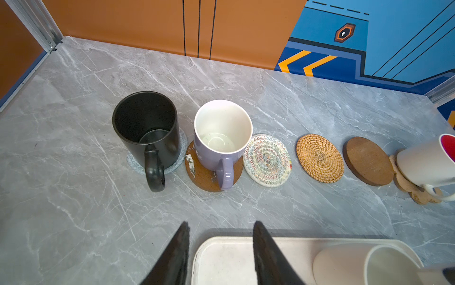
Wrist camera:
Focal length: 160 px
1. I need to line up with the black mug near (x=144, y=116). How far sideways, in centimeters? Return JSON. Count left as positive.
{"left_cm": 12.4}
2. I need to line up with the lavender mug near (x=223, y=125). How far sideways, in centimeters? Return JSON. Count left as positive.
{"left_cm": -0.6}
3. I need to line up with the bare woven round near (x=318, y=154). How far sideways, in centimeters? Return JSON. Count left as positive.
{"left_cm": -21.5}
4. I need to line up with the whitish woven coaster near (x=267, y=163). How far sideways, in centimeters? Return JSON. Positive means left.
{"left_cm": -9.5}
